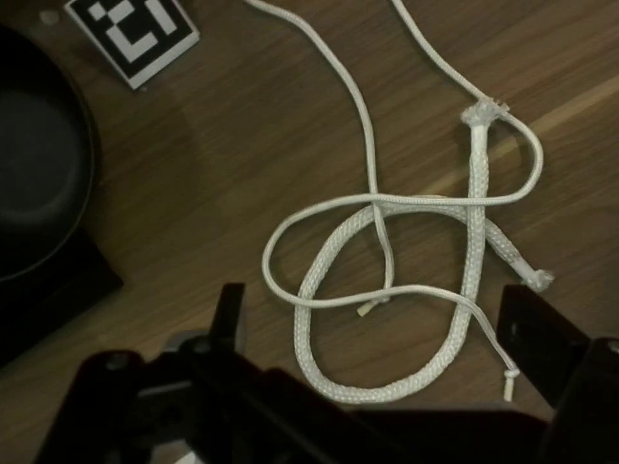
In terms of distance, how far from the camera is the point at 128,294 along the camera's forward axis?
0.392 meters

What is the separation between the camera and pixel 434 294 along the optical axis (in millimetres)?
401

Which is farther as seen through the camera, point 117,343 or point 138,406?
point 117,343

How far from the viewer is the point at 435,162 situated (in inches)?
15.57

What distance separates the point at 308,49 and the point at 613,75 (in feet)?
0.812

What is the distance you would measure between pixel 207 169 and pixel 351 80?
0.135 meters

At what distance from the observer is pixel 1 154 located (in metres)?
0.358

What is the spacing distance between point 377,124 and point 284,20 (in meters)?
0.108

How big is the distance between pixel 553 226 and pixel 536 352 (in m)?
0.311

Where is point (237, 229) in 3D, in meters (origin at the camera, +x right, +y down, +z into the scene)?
(-0.060, -0.002, 0.391)

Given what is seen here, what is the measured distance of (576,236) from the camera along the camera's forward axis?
1.371ft

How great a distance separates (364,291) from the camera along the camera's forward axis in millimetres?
410

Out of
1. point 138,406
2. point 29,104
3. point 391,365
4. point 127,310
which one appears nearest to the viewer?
point 138,406

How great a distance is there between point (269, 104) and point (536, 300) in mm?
279

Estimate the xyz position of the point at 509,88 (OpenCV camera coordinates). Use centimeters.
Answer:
(16.0, -11.6, 39.1)

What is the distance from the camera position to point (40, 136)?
358 mm

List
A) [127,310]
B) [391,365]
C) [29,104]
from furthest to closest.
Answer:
[391,365] > [127,310] > [29,104]

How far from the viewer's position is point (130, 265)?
0.389m

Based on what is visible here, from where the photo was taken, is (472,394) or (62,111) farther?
(472,394)

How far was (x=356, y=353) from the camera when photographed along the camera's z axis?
0.419m

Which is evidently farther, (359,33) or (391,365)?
(391,365)

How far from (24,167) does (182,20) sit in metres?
0.168

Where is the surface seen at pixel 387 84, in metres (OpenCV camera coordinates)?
(0.062, -0.118, 0.382)
